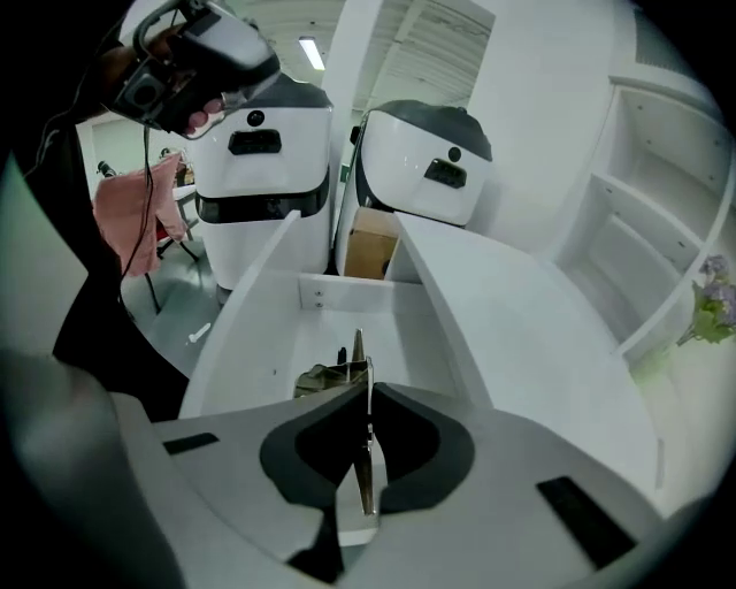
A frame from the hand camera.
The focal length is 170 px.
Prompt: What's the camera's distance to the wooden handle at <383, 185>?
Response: I can't spot any wooden handle.

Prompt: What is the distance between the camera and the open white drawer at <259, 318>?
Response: 142 mm

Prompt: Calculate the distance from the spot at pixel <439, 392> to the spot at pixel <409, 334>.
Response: 124 mm

